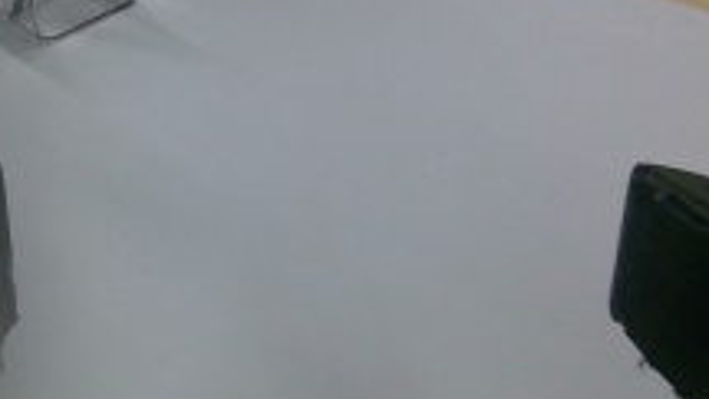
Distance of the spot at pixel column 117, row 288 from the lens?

0.232 metres.

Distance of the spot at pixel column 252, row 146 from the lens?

0.284 metres.

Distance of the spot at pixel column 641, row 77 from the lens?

0.312 metres.

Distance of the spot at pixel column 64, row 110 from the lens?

0.303 metres.

